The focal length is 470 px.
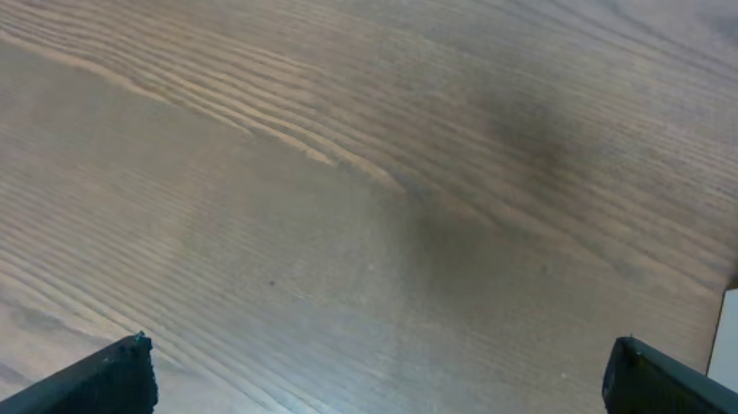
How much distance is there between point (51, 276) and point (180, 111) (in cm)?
16.6

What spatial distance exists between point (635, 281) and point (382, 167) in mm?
204

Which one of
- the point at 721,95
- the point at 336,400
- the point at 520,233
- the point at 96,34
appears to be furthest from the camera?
the point at 96,34

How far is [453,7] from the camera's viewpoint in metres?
0.425

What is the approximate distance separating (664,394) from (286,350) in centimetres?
28.7

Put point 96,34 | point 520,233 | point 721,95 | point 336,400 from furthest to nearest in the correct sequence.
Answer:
1. point 96,34
2. point 721,95
3. point 520,233
4. point 336,400

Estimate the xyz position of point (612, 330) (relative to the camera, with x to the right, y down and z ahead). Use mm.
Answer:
(170, 86, 328)

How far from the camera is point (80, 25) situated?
0.445 metres

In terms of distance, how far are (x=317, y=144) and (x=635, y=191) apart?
25.2cm

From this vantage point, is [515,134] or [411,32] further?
[411,32]

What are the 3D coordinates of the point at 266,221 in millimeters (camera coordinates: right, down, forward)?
(-80, 11, 370)

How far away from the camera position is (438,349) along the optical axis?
332mm

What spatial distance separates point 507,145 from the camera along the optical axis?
0.378m

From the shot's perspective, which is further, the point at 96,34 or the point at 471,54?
the point at 96,34

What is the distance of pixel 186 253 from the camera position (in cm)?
36.6

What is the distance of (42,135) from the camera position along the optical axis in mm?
408

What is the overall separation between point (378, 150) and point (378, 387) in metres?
0.179

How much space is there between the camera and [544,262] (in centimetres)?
34.6

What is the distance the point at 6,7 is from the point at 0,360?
0.340 metres

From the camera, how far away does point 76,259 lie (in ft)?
1.211

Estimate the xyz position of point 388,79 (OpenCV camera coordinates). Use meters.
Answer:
(0.017, -0.110, 0.405)

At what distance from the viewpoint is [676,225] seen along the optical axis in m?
0.348
